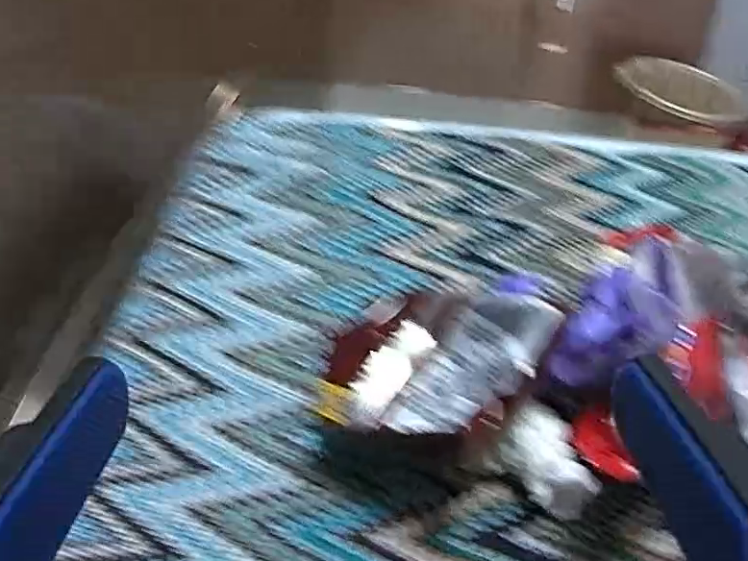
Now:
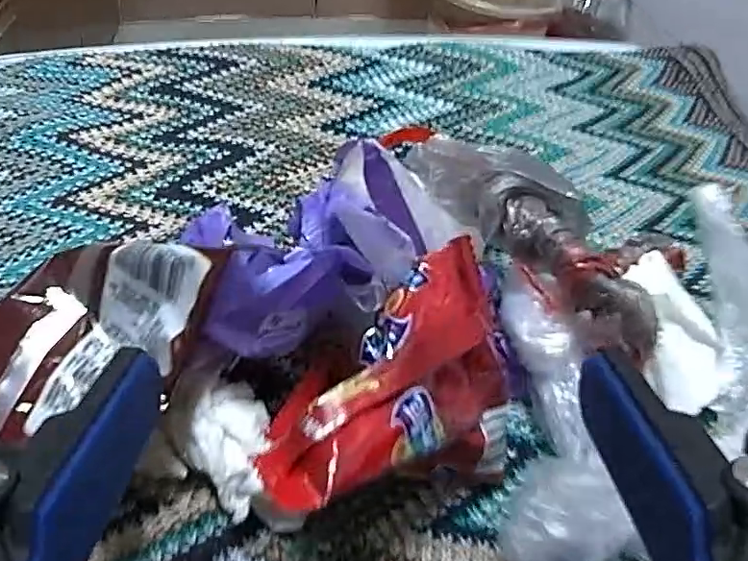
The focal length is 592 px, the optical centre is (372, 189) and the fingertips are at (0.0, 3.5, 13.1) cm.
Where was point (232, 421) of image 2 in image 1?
[546, 432]
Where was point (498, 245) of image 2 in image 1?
[727, 323]
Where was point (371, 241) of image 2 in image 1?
[645, 311]
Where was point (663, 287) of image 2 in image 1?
out of view
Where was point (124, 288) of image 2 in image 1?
[475, 327]
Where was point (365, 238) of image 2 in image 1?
[642, 308]
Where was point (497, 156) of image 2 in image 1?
[733, 258]
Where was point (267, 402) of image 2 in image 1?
[568, 420]
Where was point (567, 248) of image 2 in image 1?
out of view
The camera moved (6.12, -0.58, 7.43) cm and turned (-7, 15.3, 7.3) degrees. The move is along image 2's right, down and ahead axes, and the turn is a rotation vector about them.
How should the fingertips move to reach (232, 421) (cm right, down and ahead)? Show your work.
In image 1: (546, 432)
Lens distortion: too large to triangulate
Estimated depth ≈ 16.4 cm
Right of the camera ≈ -4.2 cm
Down from the camera ≈ 7.0 cm
From the fingertips = (right, down, depth) − fingertips = (-4.2, 7.0, 16.4) − (0.0, 3.5, 13.1) = (-4.2, 3.5, 3.3) cm
Would the fingertips close on that exact spot? no
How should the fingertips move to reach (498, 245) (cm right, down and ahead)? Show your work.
In image 1: (727, 323)
Lens distortion: too large to triangulate
Estimated depth ≈ 21.6 cm
Right of the camera = (x − centre x) × depth / focal length = (498 − 372) × 21.6 / 592 = 4.6 cm
Down from the camera = (y − centre y) × depth / focal length = (245 − 189) × 21.6 / 592 = 2.0 cm
From the fingertips = (right, down, depth) − fingertips = (4.6, 2.0, 21.6) − (0.0, 3.5, 13.1) = (4.6, -1.5, 8.5) cm
Would the fingertips close on that exact spot? no
